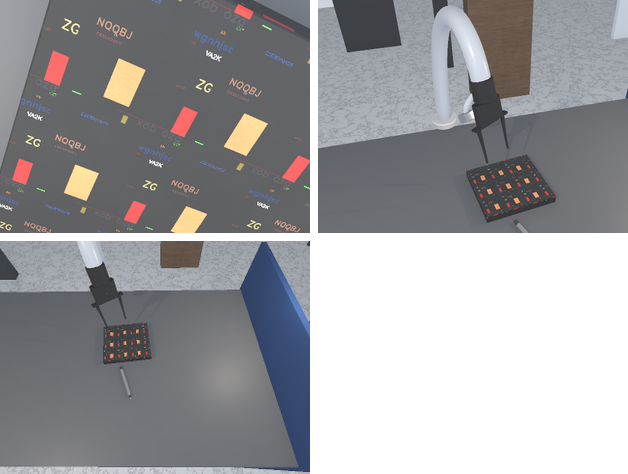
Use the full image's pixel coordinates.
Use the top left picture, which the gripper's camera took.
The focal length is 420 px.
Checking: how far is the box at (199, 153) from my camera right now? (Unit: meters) Approximately 0.175m.
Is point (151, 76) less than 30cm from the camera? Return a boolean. True
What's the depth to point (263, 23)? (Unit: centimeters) It's roughly 14.7cm from the lens.
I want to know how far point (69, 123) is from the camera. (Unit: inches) Looks like 6.8in.
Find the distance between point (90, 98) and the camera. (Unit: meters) 0.166m.
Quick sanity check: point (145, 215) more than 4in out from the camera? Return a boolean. True
